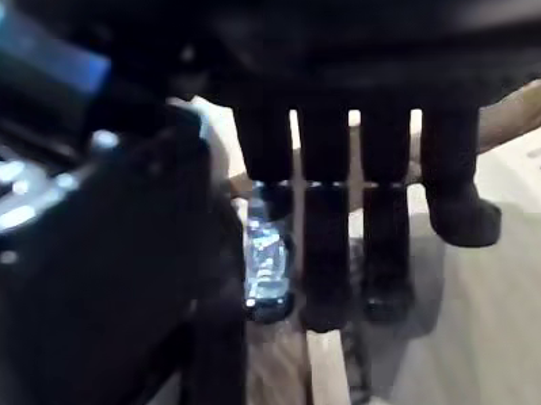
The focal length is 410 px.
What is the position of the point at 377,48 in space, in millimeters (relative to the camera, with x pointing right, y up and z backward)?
(16, 23, -59)

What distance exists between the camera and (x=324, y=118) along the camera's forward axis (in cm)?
10.8

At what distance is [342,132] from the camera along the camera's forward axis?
0.365 feet

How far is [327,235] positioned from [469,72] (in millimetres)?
65

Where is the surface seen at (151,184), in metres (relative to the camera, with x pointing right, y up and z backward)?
(-0.020, 0.003, -0.073)

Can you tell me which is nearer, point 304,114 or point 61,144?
point 61,144

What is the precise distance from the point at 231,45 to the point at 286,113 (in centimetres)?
4.6

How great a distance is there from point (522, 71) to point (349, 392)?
11.5 centimetres

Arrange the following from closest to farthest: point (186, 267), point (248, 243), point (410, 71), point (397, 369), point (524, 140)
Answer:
1. point (410, 71)
2. point (186, 267)
3. point (248, 243)
4. point (397, 369)
5. point (524, 140)

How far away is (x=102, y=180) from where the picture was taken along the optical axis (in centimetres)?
6.8

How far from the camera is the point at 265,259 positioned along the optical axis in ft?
0.360

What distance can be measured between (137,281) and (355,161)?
0.090 metres

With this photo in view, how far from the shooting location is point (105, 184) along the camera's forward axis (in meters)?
0.068

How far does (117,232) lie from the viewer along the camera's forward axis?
0.073m

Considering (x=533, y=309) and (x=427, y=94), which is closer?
(x=427, y=94)

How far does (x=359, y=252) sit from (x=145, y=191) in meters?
0.080

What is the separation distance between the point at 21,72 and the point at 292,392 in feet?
0.388

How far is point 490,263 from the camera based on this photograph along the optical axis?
0.147 metres

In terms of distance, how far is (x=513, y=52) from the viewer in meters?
0.059

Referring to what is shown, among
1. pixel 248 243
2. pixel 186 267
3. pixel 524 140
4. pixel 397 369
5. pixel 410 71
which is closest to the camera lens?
pixel 410 71

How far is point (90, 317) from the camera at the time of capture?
0.075 m

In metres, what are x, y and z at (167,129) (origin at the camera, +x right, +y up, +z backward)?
(-0.017, 0.013, -0.072)
